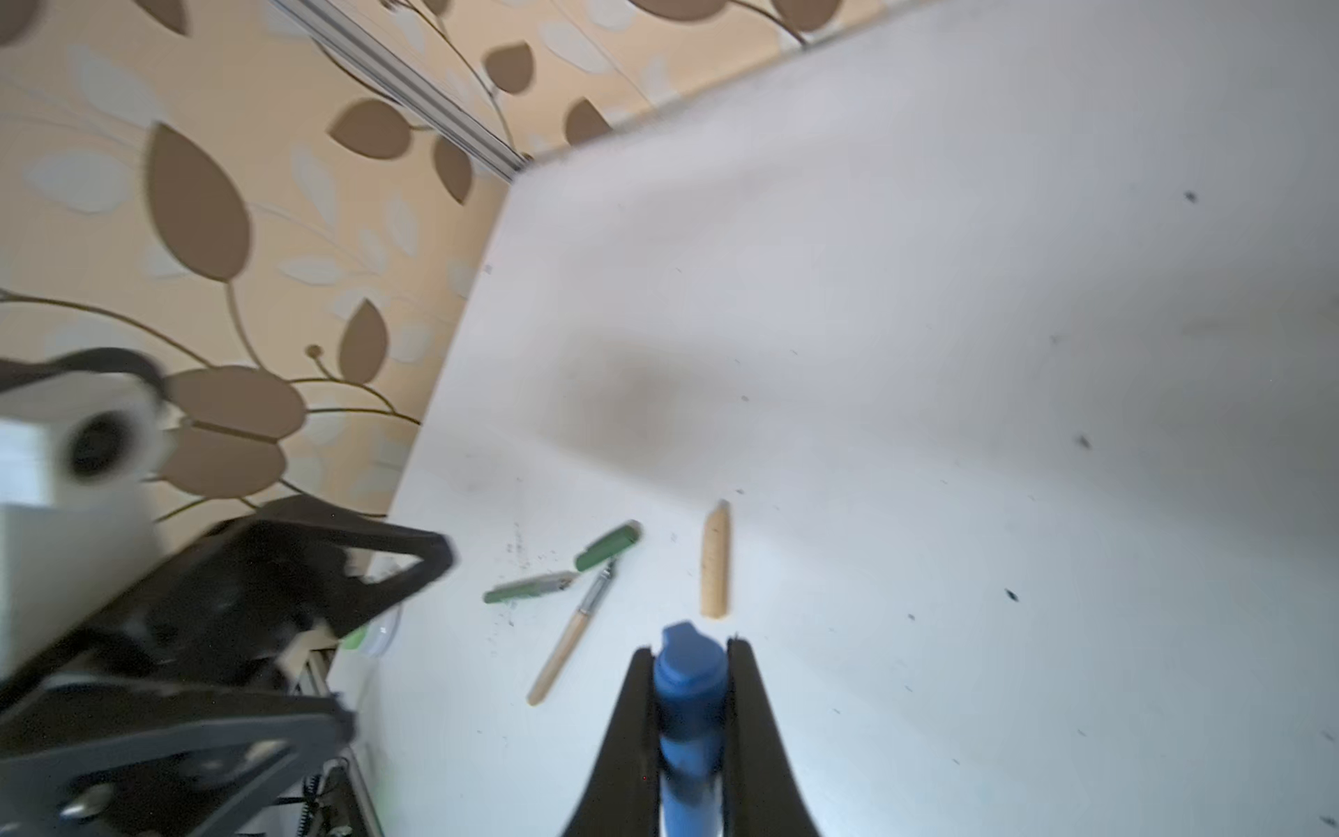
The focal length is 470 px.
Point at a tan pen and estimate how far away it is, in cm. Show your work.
Location: (574, 632)
Endpoints: (531, 705), (614, 560)
Size in pixels = sqrt((614 - 531)**2 + (705 - 560)**2) = 167 px
True size ~ 12.3 cm
Distance = focal length * true size / size in pixels = 470 * 12.3 / 167 = 34.6 cm
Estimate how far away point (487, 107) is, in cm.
64.6
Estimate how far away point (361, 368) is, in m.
0.657
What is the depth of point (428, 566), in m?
0.209
